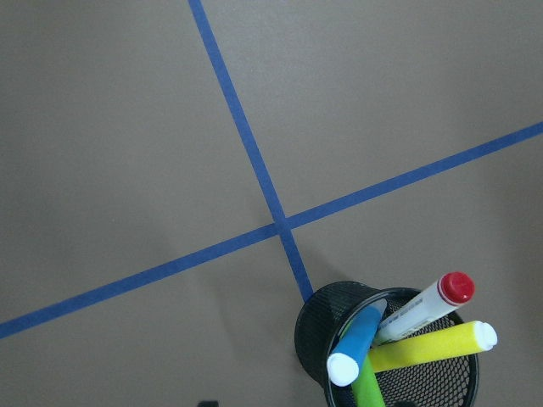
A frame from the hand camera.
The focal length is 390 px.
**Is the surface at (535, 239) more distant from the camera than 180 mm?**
Yes

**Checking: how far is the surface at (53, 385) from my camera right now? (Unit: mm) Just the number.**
276

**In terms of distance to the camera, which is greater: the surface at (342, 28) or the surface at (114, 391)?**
surface at (342, 28)

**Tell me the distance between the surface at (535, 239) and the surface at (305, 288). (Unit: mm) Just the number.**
212

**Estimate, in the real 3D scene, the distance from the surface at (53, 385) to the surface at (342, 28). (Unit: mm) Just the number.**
360

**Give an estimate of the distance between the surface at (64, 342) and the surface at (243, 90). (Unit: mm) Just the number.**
234

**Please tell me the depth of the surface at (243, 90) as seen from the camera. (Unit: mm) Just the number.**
322

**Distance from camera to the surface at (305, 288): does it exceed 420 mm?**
No

